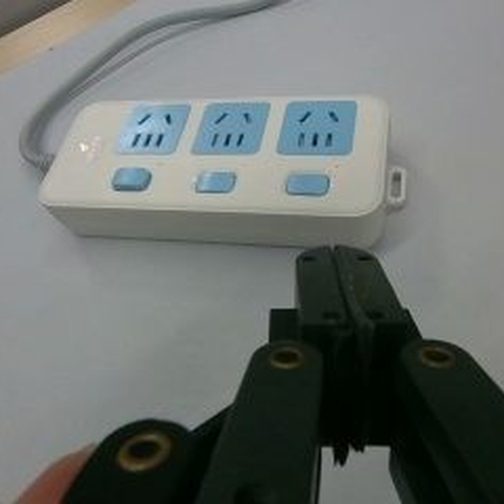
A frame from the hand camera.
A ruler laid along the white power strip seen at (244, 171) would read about 17.6 cm.
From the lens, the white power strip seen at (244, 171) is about 20.5 cm away.
